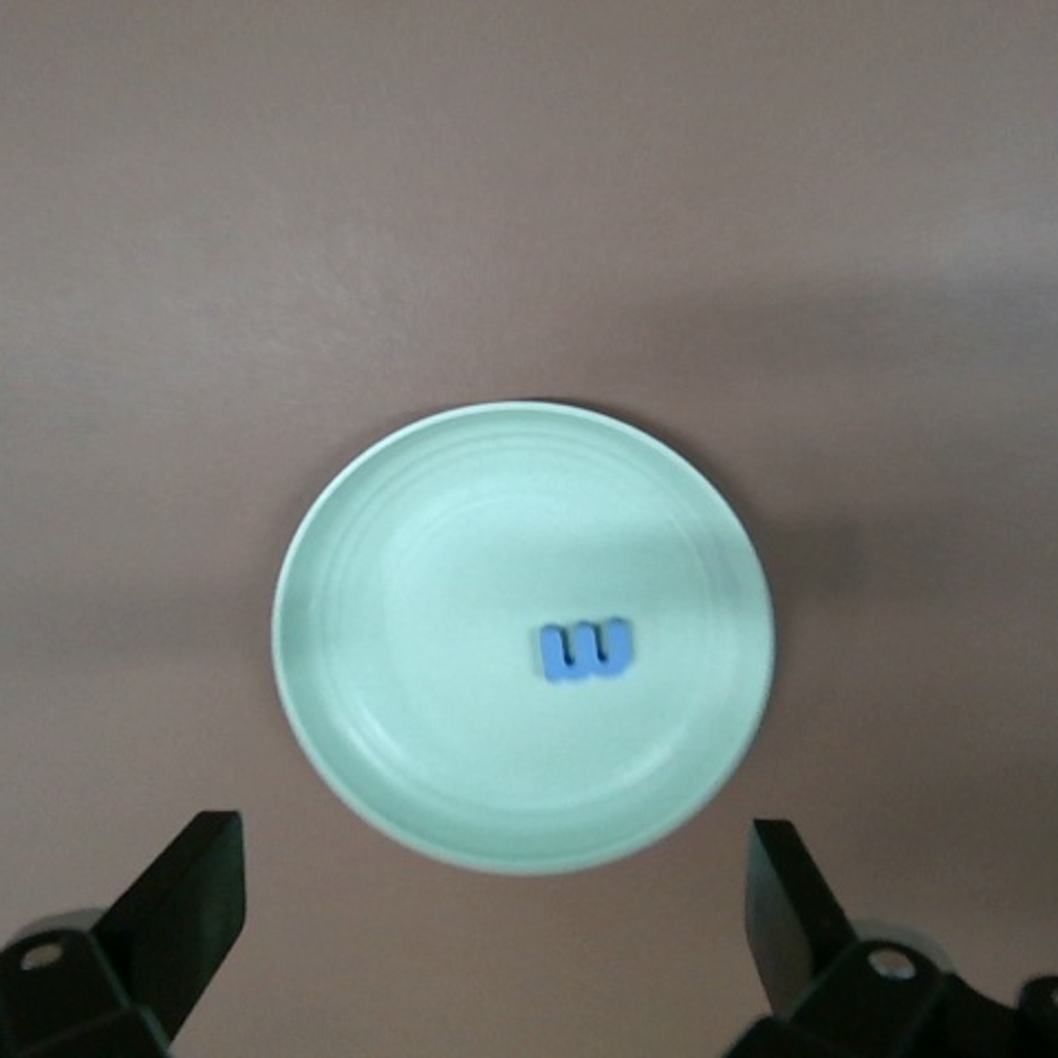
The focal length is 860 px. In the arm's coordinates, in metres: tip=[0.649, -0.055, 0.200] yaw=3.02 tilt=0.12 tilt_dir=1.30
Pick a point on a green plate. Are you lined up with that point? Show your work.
Green plate: at (523, 638)
Where the gripper would land: (534, 590)
Error right in the picture ~ -0.006 m
Error up in the picture ~ -0.021 m
Picture right, in the arm's axes = (cos(yaw), sin(yaw)) = (cos(3.02), sin(3.02)) = (-0.993, 0.121)
Picture up, in the arm's axes = (-sin(yaw), cos(yaw)) = (-0.121, -0.993)
Move = error right * picture right + error up * picture up = -0.006 * (-0.993, 0.121) + (-0.021) * (-0.121, -0.993) = (0.008, 0.020) m
Goal = tip + move = (0.649, -0.055) + (0.008, 0.020) = (0.657, -0.035) m
Distance to move = sqrt(0.008**2 + 0.020**2) = 0.022 m
Lined up (within 0.02 m)? 0.022 >= 0.02, so no
